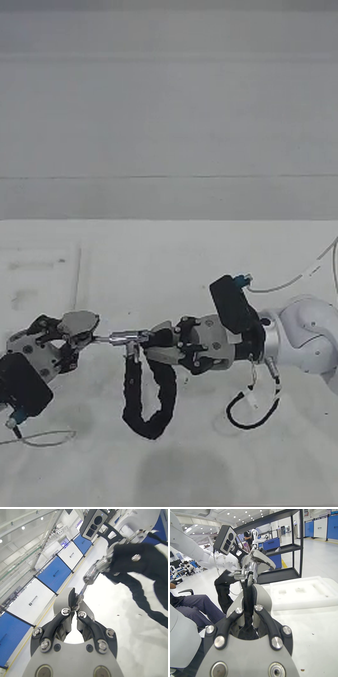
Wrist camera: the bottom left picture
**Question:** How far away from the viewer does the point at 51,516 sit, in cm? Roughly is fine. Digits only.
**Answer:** 398

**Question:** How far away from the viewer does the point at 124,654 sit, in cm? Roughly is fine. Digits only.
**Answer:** 25

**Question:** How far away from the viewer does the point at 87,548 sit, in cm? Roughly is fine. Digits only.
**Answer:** 464

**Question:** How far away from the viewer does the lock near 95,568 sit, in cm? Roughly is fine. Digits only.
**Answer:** 14

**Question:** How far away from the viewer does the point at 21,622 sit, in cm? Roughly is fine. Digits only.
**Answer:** 203

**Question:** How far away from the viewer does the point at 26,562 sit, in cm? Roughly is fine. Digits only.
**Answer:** 450

